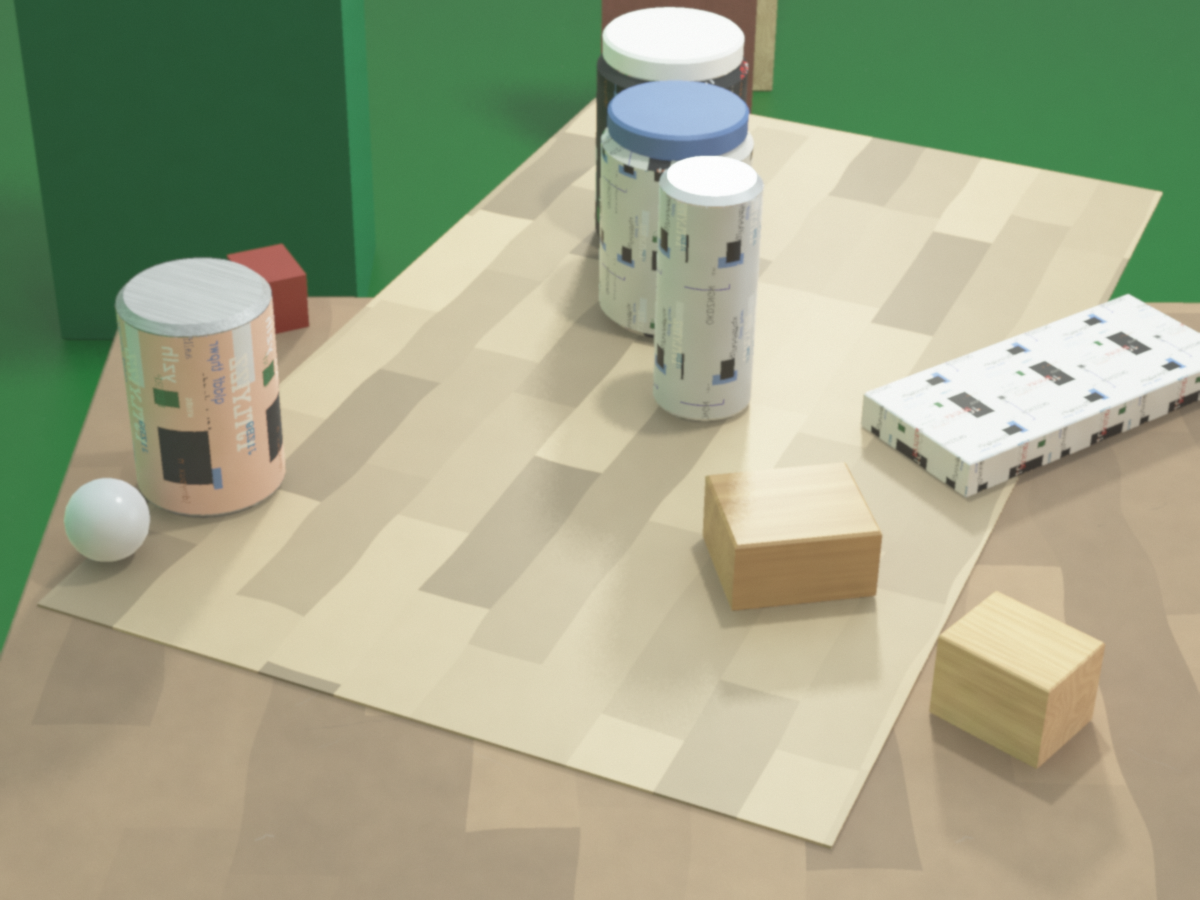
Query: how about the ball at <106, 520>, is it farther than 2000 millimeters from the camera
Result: no
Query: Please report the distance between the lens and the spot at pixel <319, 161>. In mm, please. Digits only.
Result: 2695
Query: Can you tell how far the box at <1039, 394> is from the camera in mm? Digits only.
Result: 1136
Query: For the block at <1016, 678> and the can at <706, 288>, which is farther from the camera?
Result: can
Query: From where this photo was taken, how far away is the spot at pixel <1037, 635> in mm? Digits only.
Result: 928
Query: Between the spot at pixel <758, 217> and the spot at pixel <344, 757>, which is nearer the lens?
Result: spot at pixel <344, 757>
